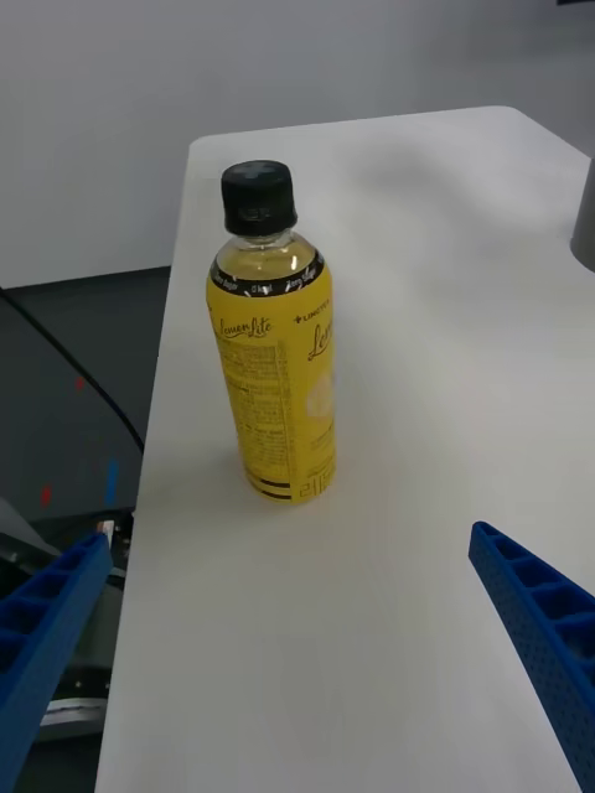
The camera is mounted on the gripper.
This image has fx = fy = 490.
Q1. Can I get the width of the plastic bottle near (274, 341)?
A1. 5.7 cm wide.

